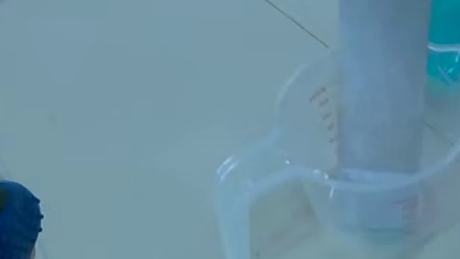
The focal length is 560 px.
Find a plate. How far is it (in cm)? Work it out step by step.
Location: (385, 71)
Edge pixels: (339, 56), (428, 59)
Apparent size = √((428 − 339)² + (59 − 56)²) = 89 px
Physical size ≈ 4.4 cm
Depth = focal length × physical size / apparent size = 560 × 4.4 / 89 = 27.7 cm
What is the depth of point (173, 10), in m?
0.50
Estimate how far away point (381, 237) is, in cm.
32.7
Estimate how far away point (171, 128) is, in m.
0.42
